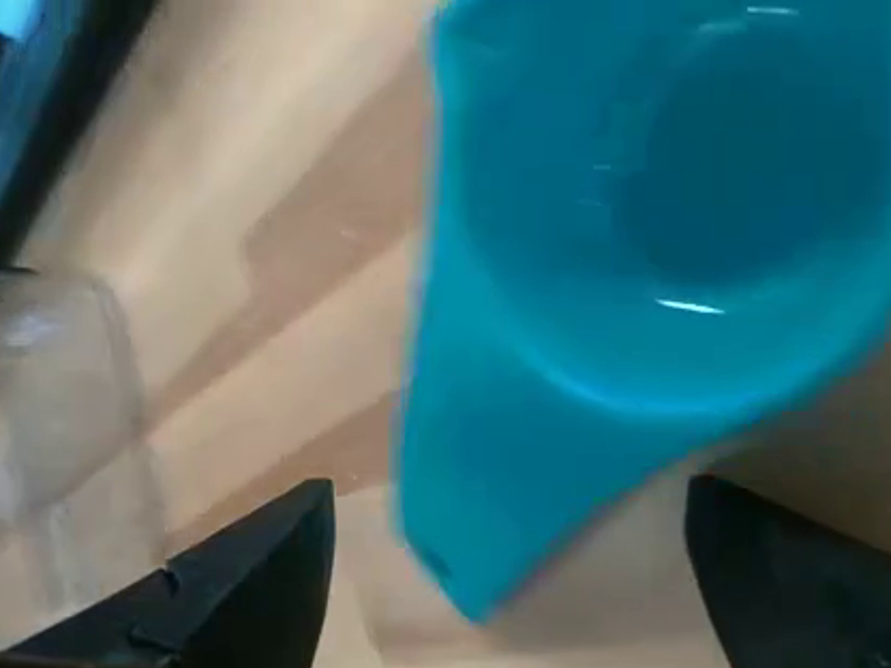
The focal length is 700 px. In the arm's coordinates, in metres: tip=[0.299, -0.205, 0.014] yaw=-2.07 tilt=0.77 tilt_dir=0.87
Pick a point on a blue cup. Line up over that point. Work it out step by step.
Blue cup: pixel (703, 148)
Going straight down, the gripper lands at: (519, 505)
Offset right in the image ≈ 0.019 m
Offset up in the image ≈ 0.053 m
Image right, in the arm's axes = (cos(yaw), sin(yaw)) = (cos(-2.07), sin(-2.07)) = (-0.479, -0.878)
Image up, in the arm's axes = (-sin(yaw), cos(yaw)) = (0.878, -0.479)
Move = offset right × image right + offset up × image up = 0.019 × (-0.479, -0.878) + 0.053 × (0.878, -0.479) = (0.037, -0.042) m
New position = tip + move = (0.299, -0.205) + (0.037, -0.042) = (0.336, -0.247) m
Distance to move = √(0.037² + (-0.042)²) = 0.056 m
Lined up before the move (within 0.02 m)? 0.056 ≥ 0.02, so no
